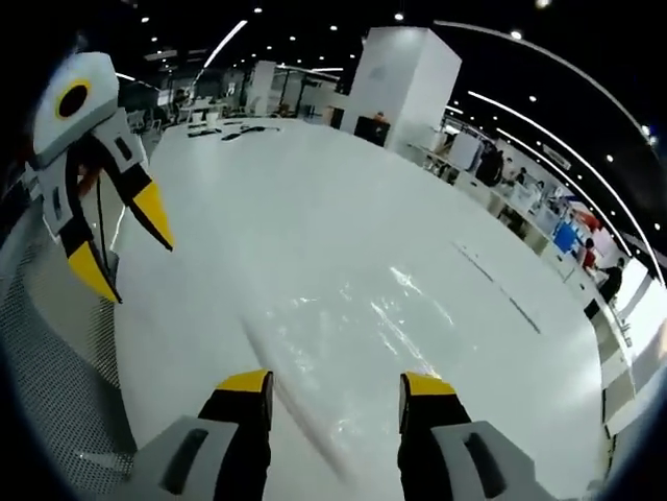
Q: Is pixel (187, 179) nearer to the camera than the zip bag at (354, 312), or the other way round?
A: The zip bag at (354, 312).
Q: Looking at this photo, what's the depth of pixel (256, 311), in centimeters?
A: 20.8 cm.
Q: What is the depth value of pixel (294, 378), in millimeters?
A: 169 mm.
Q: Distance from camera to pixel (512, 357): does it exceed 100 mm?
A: Yes.
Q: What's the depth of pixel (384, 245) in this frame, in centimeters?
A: 35.1 cm.
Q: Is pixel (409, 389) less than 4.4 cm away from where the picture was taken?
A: No.
